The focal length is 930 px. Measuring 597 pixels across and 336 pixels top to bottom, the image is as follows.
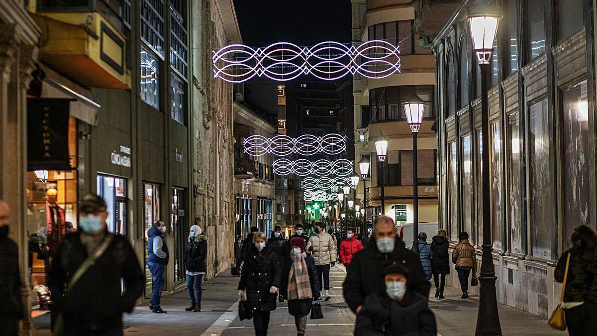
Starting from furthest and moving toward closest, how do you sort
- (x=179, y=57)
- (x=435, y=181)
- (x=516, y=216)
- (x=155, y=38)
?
(x=435, y=181)
(x=179, y=57)
(x=155, y=38)
(x=516, y=216)

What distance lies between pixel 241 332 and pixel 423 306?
9.54 m

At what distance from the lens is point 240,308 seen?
1394 centimetres

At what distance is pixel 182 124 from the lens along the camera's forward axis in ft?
97.6

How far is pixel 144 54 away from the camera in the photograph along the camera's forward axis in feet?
77.4

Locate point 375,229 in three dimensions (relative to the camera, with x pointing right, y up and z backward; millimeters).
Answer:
(679, -540, -8180)

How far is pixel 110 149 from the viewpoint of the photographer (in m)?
19.3

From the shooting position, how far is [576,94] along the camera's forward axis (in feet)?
53.0

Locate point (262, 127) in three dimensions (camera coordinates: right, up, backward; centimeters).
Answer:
(-281, 322, -7306)

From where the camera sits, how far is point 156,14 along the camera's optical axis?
2531 cm

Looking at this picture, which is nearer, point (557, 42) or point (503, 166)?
point (557, 42)

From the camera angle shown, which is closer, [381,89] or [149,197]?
[149,197]

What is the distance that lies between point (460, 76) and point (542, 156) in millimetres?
10113

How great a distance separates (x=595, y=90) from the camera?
1453cm

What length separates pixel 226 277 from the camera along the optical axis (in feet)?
124

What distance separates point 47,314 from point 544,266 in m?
9.49

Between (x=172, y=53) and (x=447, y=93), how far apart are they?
30.7 ft

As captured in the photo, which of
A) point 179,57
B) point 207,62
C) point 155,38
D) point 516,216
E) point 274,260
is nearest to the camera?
point 274,260

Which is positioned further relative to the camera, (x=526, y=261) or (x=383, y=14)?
(x=383, y=14)

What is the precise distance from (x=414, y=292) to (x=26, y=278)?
755cm

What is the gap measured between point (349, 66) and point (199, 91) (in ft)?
21.3

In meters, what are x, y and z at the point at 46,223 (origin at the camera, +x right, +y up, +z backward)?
(-4.22, -0.93, -15.52)

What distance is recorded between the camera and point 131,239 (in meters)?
21.5
